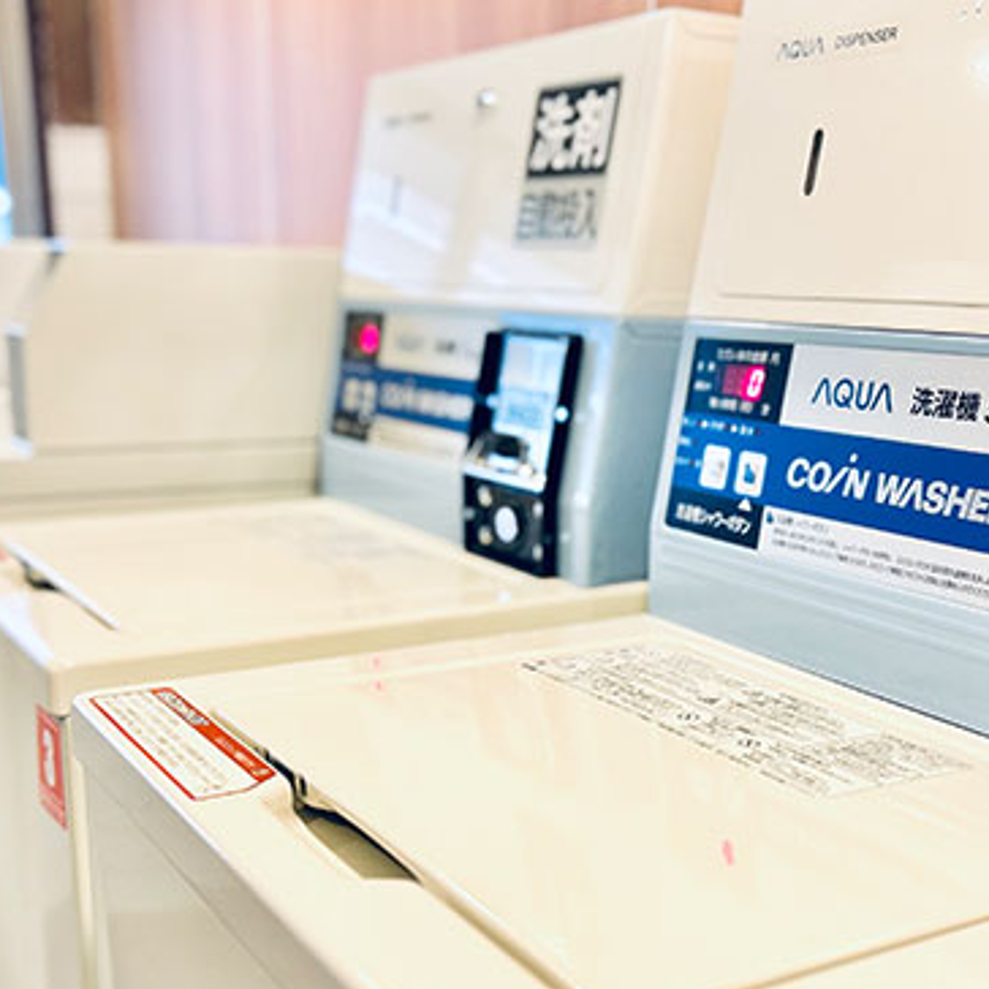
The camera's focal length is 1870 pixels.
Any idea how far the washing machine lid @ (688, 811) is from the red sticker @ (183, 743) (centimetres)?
22.6
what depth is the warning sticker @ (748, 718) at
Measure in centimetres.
83.3
